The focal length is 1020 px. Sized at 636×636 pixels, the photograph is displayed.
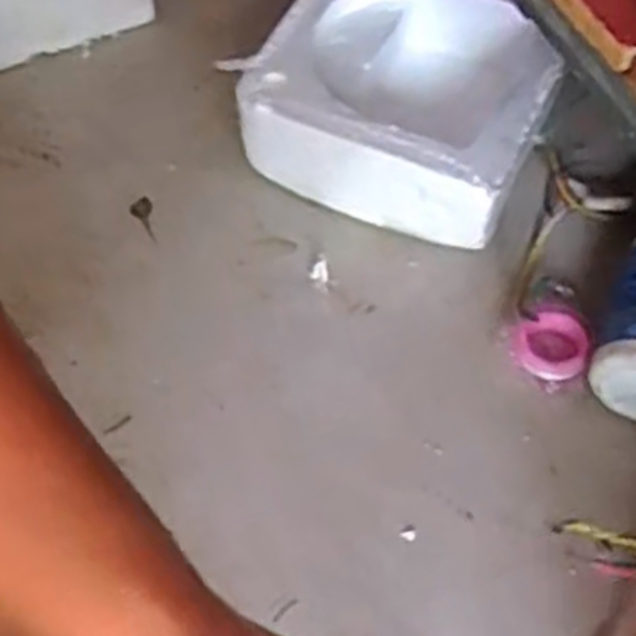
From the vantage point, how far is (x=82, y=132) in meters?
0.757

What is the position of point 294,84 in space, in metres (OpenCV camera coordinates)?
(-0.016, -0.162, 0.709)

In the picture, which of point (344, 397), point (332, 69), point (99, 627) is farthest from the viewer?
point (332, 69)

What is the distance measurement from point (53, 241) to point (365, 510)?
281 millimetres

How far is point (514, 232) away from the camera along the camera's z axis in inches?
28.84

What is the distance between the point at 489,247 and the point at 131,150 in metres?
0.271

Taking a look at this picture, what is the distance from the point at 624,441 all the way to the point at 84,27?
0.507 metres

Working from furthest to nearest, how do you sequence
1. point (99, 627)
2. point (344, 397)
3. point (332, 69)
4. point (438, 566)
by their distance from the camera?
point (332, 69)
point (344, 397)
point (438, 566)
point (99, 627)

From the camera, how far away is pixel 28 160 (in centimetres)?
74.3

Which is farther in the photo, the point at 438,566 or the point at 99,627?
the point at 438,566

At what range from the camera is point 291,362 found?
66.9 cm

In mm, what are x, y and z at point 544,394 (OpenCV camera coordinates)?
(146, 50, 661)

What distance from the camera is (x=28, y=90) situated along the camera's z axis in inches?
30.52

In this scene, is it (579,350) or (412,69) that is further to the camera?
(412,69)

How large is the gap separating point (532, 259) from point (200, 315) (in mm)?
237

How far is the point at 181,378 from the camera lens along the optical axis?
0.655m

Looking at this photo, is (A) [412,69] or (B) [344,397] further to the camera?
(A) [412,69]

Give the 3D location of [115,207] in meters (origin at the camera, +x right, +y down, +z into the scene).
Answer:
(-0.144, -0.078, 0.719)

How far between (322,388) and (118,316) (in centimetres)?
14.5

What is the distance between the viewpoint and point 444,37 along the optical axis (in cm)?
76.3

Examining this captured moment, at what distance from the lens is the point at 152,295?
2.271 feet

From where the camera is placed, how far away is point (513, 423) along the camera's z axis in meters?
0.655

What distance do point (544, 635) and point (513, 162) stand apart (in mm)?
296
